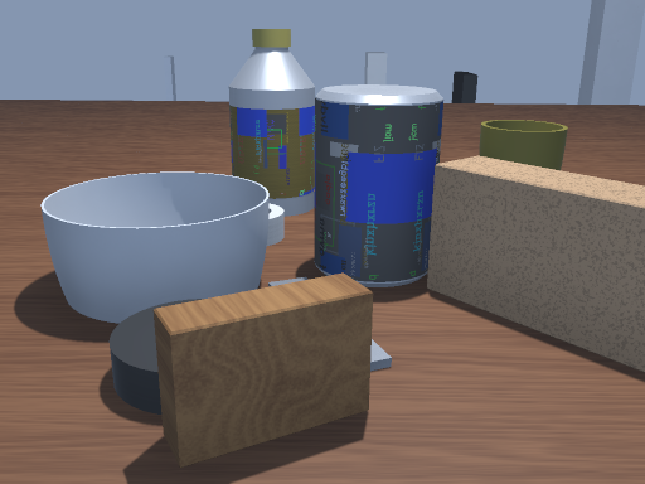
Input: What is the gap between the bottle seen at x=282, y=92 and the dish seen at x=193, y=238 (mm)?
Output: 86 mm
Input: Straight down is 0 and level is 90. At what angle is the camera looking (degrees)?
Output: 71°
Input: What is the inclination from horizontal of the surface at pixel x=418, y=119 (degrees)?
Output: 90°
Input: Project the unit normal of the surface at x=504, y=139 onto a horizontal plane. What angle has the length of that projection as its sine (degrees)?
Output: 89°
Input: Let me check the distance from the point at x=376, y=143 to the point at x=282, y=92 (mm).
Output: 160 mm
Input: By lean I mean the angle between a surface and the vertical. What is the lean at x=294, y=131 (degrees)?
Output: 0°
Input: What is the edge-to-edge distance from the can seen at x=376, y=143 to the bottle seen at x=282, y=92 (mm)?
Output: 90 mm
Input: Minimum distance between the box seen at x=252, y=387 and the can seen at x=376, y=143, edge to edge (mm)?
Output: 106 mm
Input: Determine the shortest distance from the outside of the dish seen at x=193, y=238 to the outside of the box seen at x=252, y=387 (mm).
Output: 84 mm
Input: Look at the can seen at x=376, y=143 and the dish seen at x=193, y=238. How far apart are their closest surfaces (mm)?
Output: 29 mm
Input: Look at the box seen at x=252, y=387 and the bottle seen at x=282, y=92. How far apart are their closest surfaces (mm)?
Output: 255 mm
